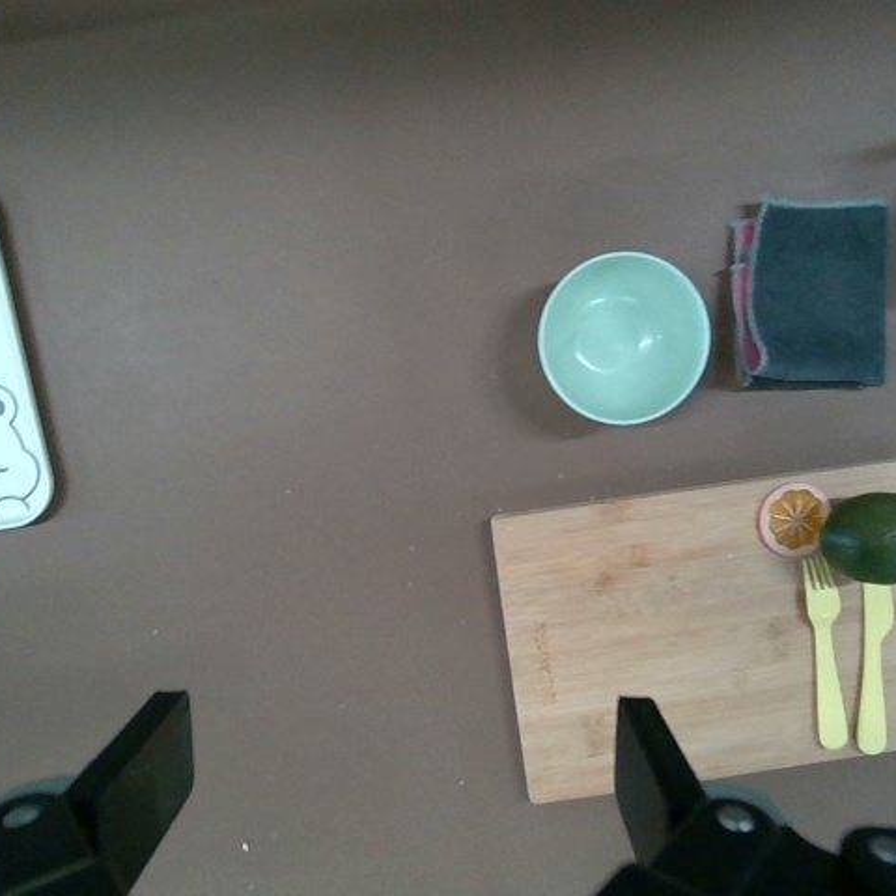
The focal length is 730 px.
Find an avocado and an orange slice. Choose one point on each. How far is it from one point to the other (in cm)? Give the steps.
Avocado: at (883, 536), depth ≈ 50.1 cm
Orange slice: at (792, 519), depth ≈ 55.4 cm
Gap in the image plane ≈ 4.1 cm
Depth gap = 55.4 - 50.1 = 5.3 cm
Total distance = √(gap in the image plane² + depth gap²) = √(4.1² + 5.3²) = 6.7 cm
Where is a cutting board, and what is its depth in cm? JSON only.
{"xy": [704, 626], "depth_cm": 56.7}
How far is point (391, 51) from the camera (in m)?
0.531
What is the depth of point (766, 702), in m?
0.575
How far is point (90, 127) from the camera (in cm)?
53.4
